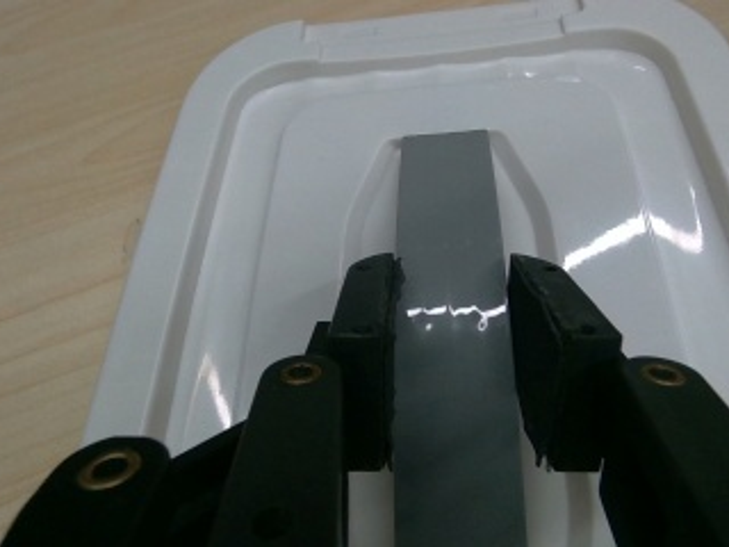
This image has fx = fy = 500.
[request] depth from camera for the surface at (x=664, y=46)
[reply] 16.3 centimeters
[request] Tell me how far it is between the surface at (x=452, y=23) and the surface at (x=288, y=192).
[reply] 9.9 centimeters
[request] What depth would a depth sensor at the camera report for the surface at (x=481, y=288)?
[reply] 9.6 centimeters
